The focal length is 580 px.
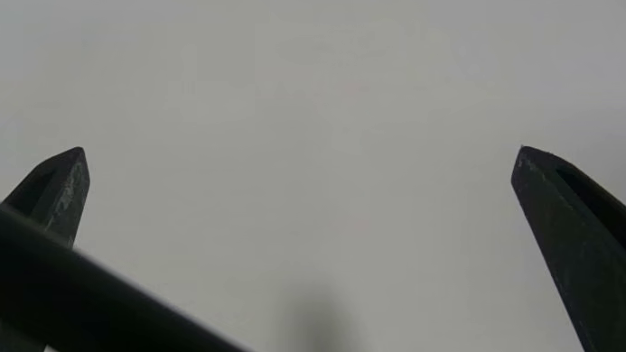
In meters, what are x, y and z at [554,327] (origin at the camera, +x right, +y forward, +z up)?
(0.076, 0.193, -0.048)

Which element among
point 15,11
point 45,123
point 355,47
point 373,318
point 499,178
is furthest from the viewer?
point 15,11

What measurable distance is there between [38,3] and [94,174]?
168mm

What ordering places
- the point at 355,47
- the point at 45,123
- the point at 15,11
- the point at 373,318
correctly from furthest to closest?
the point at 15,11 > the point at 355,47 > the point at 45,123 > the point at 373,318

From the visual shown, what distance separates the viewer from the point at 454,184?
238mm

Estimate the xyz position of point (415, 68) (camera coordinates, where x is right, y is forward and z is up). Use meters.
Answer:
(0.050, 0.296, 0.053)

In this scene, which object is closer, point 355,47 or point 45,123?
point 45,123

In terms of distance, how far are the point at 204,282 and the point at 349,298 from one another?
0.050 m

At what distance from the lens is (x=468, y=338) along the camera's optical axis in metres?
0.190

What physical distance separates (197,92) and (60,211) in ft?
0.606

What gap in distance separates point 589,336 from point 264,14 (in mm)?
270

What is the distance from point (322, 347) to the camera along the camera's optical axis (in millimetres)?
185

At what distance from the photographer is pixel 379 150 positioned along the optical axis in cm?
25.2

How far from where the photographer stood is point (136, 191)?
0.232m

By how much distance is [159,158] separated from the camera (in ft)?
0.808

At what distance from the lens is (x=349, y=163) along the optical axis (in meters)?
0.246

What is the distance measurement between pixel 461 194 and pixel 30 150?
18.5 cm

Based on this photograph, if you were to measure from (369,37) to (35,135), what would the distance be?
0.176 meters

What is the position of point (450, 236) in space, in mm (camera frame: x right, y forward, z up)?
(50, 219, -22)

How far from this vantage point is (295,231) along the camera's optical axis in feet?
0.718

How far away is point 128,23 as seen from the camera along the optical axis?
326 millimetres

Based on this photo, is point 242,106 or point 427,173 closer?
point 427,173

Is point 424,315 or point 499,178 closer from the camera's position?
point 424,315
